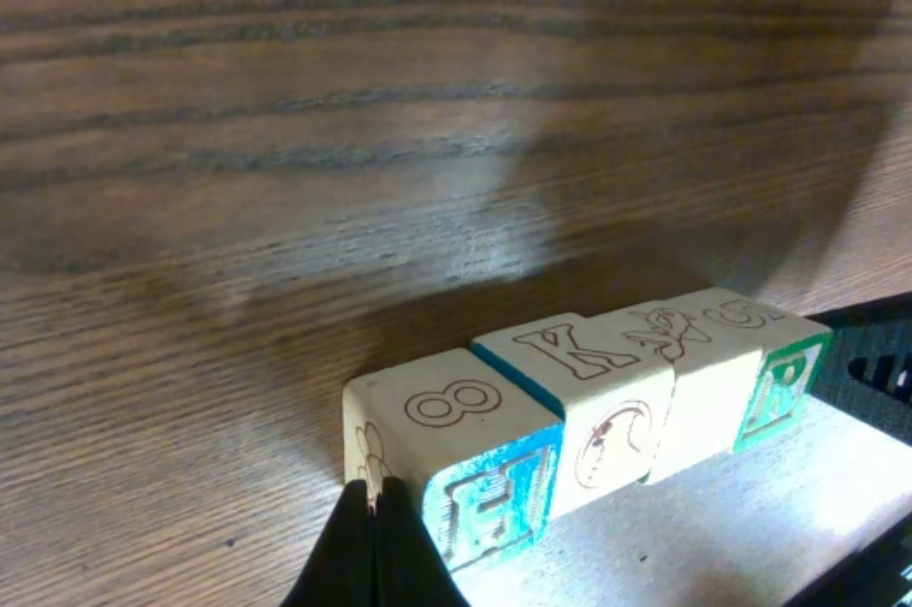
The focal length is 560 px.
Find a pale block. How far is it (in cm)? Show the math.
Location: (744, 320)
Edges: (738, 295), (796, 422)
Span in the image = sqrt((796 - 738)**2 + (422 - 295)**2) = 140 px
Physical span ~ 3.6 cm
Distance = focal length * physical span / span in the image = 560 * 3.6 / 140 = 14.4 cm
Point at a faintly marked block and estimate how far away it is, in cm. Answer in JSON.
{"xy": [449, 430], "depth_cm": 9.8}
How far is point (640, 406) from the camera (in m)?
0.111
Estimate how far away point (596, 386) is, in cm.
10.7
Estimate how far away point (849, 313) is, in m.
0.151
